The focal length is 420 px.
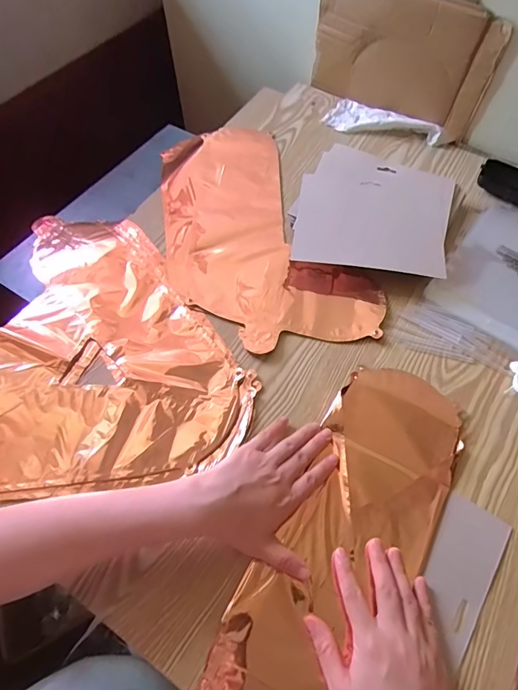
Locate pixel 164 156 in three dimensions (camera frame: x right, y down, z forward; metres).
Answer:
(-0.158, -0.316, 0.699)

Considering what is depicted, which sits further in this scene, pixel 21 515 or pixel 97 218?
pixel 97 218

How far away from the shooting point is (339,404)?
0.454 m

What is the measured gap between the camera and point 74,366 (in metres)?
0.483

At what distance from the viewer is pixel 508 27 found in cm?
54.9

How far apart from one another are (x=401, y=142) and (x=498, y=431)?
1.613 ft

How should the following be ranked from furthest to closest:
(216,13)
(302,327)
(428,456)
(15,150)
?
1. (216,13)
2. (15,150)
3. (302,327)
4. (428,456)

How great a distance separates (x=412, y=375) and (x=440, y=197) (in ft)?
0.876

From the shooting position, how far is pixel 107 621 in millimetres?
364

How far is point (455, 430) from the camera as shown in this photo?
43.5cm

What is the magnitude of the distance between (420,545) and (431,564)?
0.019 meters

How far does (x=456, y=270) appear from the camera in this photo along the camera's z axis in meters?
0.547

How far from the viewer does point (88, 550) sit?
0.329 meters

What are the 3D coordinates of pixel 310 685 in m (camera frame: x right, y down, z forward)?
(0.043, 0.281, 0.343)

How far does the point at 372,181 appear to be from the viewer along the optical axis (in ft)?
1.955

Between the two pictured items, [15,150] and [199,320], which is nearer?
[199,320]

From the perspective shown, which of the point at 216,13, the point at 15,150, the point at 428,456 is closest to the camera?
the point at 428,456

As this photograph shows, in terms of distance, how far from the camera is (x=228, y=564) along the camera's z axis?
0.384 metres

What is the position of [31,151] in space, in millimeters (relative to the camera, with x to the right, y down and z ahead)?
(-447, -381, 820)

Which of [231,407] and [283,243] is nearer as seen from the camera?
[231,407]

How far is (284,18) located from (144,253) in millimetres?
685

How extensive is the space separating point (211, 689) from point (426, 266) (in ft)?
1.636

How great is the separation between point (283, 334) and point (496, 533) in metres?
0.295
